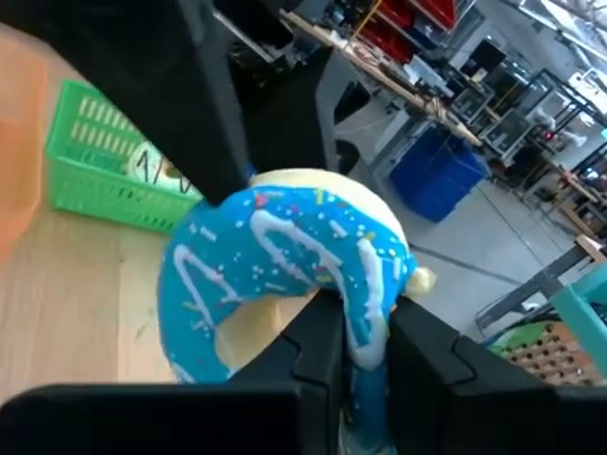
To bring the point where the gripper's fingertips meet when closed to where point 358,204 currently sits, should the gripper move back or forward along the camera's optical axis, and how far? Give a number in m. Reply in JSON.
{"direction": "back", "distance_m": 0.019}

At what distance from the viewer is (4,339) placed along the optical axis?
0.767ft

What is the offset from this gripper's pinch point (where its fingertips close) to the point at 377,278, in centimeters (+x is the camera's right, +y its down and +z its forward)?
(0.1, -0.8, -2.6)

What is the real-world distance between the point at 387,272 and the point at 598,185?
562.3 cm

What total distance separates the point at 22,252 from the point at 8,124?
0.447ft

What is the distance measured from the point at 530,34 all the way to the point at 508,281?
323.3 cm

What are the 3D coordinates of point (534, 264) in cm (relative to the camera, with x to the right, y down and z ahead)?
(241.0, 39.0, 416.1)

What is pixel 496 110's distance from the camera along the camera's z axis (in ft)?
16.926

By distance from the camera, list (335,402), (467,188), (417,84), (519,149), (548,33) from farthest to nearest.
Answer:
1. (519,149)
2. (548,33)
3. (467,188)
4. (417,84)
5. (335,402)

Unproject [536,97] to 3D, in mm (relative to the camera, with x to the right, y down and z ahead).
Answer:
(2897, -1608, 4943)

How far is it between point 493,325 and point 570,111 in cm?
362.2

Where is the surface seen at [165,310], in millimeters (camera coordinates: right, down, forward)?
(-35, 21, 105)

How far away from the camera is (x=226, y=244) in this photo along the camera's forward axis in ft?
0.312

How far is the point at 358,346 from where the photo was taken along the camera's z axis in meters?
0.082

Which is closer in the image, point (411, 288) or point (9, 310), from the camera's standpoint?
point (411, 288)

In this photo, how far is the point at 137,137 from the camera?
0.387m

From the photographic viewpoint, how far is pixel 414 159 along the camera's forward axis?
3.190m

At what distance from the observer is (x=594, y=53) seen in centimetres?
455.1

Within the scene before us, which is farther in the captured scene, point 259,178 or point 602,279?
point 602,279

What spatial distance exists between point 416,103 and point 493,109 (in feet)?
10.838

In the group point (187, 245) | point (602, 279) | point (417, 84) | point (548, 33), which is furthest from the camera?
point (548, 33)

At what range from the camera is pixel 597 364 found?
0.211 m

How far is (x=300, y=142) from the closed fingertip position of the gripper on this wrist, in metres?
0.071

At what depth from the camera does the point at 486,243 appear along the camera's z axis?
12.275 feet

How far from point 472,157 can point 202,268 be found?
3.304m

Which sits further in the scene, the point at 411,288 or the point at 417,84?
the point at 417,84

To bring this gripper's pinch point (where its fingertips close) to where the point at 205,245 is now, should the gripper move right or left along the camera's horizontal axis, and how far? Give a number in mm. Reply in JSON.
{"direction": "left", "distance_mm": 37}
